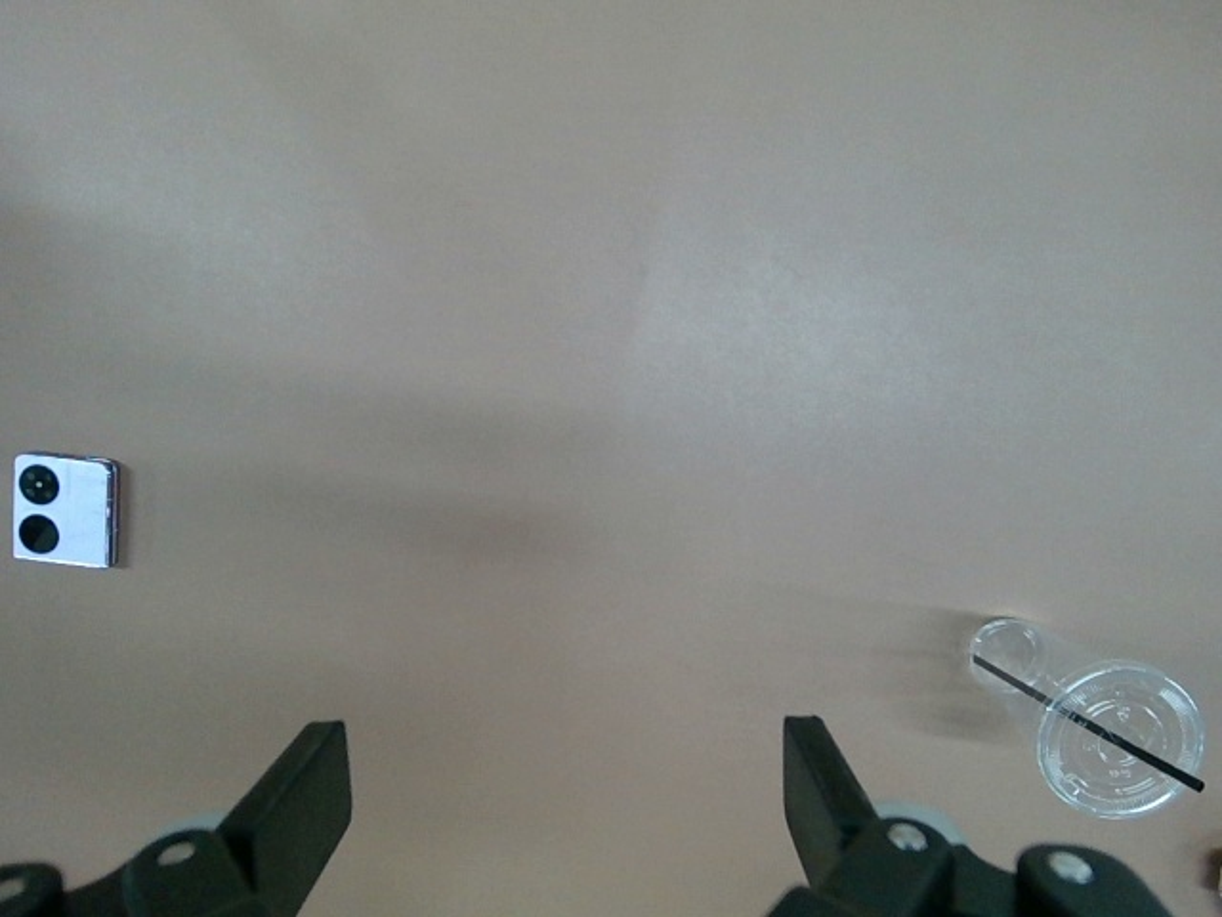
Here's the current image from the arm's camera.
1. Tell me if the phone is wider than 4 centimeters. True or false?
True.
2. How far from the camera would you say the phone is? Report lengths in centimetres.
57.4 centimeters.
